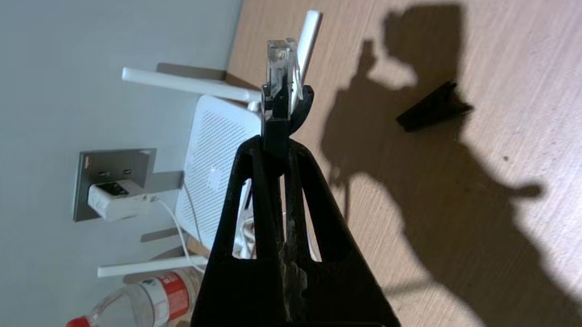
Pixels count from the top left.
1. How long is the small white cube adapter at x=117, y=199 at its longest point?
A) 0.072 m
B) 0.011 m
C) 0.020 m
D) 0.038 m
A) 0.072 m
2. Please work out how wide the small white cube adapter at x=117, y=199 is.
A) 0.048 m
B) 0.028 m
A) 0.048 m
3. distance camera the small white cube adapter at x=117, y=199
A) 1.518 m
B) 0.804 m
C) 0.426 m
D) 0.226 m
C) 0.426 m
